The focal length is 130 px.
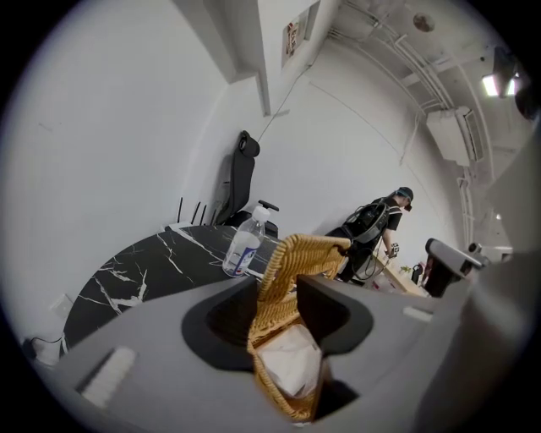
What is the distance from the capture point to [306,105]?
111.2 cm

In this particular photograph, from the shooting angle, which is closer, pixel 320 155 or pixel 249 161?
pixel 249 161

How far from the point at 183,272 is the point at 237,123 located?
34.18 inches

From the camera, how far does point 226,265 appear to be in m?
0.28

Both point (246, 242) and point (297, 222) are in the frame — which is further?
point (297, 222)

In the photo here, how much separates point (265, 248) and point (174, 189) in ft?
2.04

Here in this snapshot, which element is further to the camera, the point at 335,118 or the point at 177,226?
the point at 335,118

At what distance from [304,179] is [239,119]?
958 millimetres

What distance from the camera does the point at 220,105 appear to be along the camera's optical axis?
1.815 ft

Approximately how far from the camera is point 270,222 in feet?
4.63

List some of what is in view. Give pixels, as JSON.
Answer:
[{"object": "raised lid", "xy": [304, 254]}]

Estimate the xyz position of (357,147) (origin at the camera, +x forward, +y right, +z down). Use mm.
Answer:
(1252, 1037, -809)

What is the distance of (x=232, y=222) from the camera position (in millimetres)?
1146

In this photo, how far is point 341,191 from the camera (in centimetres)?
146.3

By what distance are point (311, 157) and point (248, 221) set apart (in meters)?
1.36

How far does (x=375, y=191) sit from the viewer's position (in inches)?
56.61

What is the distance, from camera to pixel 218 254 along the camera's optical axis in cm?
31.9

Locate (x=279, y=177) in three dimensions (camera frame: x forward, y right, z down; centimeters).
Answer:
(142.4, 8.8, -43.2)
